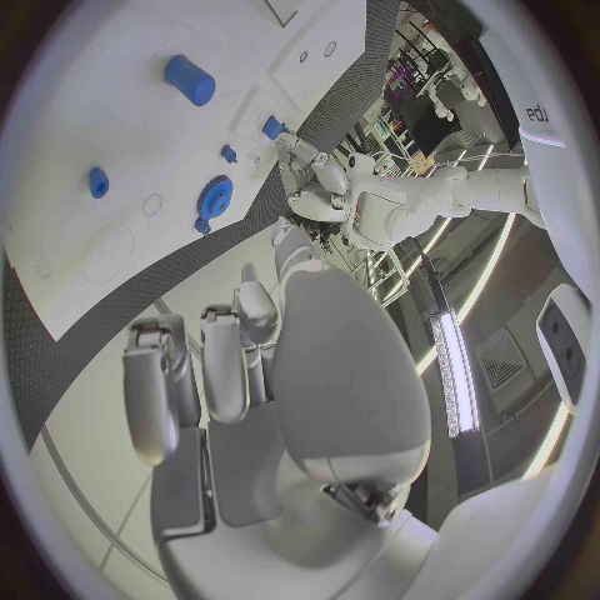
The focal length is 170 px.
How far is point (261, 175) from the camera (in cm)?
31.1
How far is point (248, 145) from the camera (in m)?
0.200
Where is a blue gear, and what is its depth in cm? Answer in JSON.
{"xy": [214, 199], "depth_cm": 21.0}
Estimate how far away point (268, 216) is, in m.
0.587
